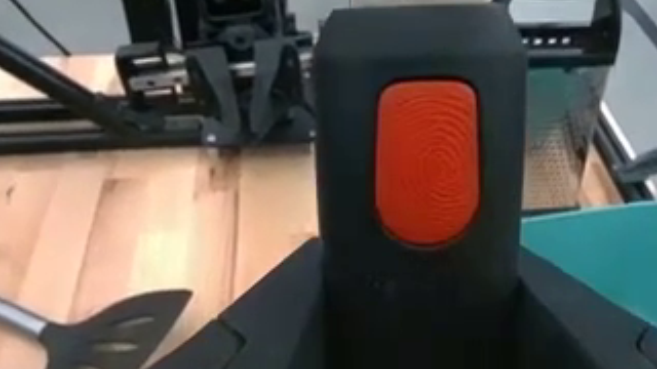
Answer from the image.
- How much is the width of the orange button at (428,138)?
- 1.2cm
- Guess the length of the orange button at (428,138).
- 2.0cm
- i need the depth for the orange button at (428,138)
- 8.0cm
